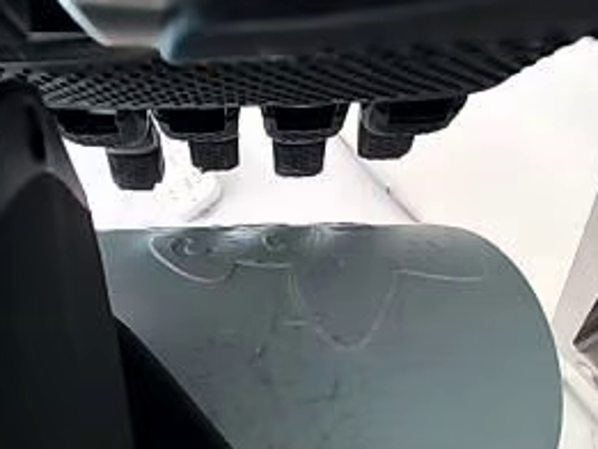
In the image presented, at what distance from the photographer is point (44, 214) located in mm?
56

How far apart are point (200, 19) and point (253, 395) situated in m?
0.067

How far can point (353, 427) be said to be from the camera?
0.365ft

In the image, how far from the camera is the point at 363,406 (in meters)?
0.111

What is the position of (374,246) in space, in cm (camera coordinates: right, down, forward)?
(1.3, 0.4, 12.3)

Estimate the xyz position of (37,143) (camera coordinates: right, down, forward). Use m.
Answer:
(-0.022, -0.007, 0.056)

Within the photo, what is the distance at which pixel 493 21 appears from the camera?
5.6 centimetres

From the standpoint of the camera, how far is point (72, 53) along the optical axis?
7.3 cm

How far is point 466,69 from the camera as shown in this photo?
3.03 inches

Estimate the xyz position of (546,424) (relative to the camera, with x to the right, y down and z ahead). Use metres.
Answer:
(0.045, 0.037, 0.129)

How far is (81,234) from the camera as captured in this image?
0.063 meters

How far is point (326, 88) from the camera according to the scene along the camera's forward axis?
8.4 cm

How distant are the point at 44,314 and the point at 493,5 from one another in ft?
0.138

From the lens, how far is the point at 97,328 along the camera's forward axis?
0.210 ft
